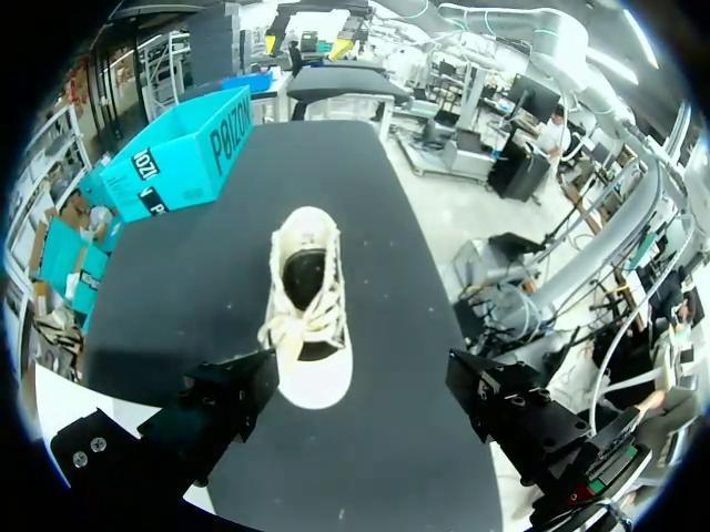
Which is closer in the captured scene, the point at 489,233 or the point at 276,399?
the point at 276,399

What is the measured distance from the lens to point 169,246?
0.314 meters

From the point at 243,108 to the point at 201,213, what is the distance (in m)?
0.345

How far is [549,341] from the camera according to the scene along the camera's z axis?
32.04 inches

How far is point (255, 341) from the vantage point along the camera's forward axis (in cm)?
26.5

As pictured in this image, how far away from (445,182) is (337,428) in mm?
2108

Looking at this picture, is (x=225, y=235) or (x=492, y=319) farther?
(x=492, y=319)

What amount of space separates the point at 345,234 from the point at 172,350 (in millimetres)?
325

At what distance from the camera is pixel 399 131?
90.09 inches

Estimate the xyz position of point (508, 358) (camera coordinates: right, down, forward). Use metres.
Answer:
(0.583, 0.342, 0.751)

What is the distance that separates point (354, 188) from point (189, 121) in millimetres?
639

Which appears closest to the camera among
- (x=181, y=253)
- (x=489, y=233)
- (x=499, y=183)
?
(x=181, y=253)

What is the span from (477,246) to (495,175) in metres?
1.438

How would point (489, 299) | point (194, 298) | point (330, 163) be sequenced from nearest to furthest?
point (194, 298) < point (330, 163) < point (489, 299)

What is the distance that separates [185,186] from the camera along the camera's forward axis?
331 millimetres

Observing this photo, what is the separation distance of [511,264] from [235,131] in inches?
49.38

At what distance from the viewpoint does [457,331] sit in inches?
12.44

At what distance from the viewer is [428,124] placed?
2.006 meters

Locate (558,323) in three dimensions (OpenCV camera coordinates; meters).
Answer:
(1.471, 0.380, 1.259)

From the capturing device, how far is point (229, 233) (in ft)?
1.146

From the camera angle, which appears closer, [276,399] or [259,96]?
[276,399]

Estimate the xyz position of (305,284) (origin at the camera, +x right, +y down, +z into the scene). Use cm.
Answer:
(-5.8, 1.3, 24.0)

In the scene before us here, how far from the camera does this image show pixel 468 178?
6.632 feet
